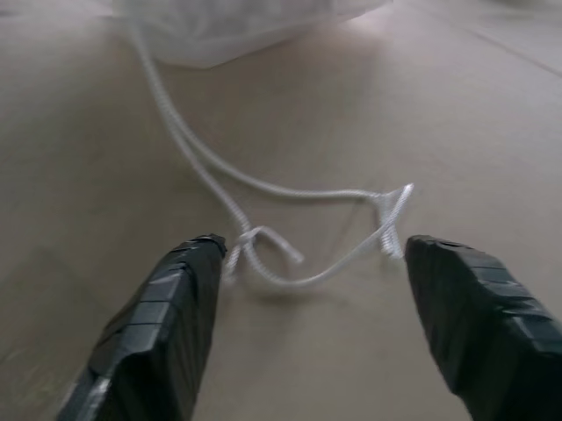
Range to the spot at pixel <36, 262> in centimeters?
=> 13.8
Which of the spot at pixel <234, 227> and the spot at pixel <303, 22> is the camera farther from?
=> spot at pixel <303, 22>
How far from the camera would you say the spot at pixel <486, 105> is in centimeters?
=> 21.7
distance camera the spot at pixel <52, 74>
(in centimeters)
=> 19.2
How far is the spot at pixel <167, 326> from where the picture was taken in centimeters?
=> 6.1
Now find how far the spot at pixel <303, 22> is from the spot at pixel <234, 227>. (in centimeters)
=> 16.8
Now find how far the spot at pixel <486, 105> is from the spot at pixel <36, 262>. (in centimeters)
=> 25.8
